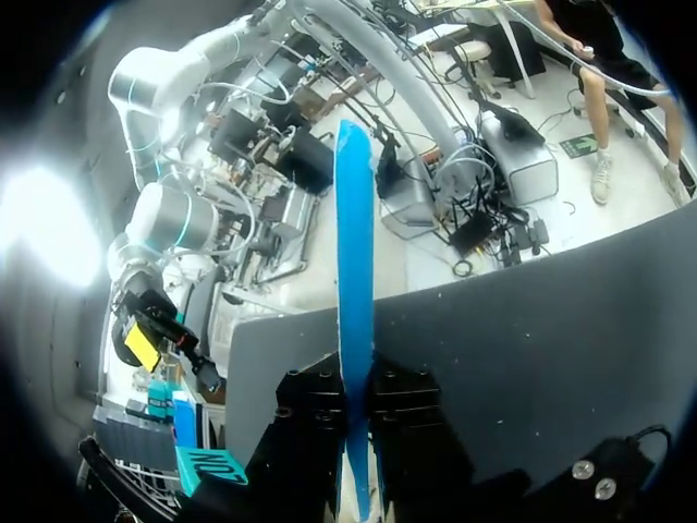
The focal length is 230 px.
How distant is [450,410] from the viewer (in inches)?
6.83

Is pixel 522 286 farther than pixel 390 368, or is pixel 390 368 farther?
pixel 522 286

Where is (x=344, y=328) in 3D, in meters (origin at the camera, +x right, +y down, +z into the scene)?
(-0.002, 0.024, 0.077)

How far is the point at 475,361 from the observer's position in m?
0.182

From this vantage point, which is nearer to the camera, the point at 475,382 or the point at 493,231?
the point at 475,382

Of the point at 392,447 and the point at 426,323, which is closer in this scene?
the point at 392,447

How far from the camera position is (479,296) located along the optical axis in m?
0.210

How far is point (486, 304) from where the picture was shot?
201mm

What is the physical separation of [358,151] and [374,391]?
8.2 centimetres

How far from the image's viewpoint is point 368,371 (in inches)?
3.18

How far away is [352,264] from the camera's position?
0.074 m

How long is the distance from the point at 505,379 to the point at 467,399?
0.135 feet

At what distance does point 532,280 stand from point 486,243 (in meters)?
0.840

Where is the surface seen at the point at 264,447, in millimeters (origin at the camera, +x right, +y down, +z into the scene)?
(-26, 58, 50)

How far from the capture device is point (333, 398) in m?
0.072

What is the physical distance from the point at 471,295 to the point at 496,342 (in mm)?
59

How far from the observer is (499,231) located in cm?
83.4

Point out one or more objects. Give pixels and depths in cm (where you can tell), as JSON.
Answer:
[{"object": "black table", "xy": [566, 328]}, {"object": "insole", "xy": [354, 241], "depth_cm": 7.2}]
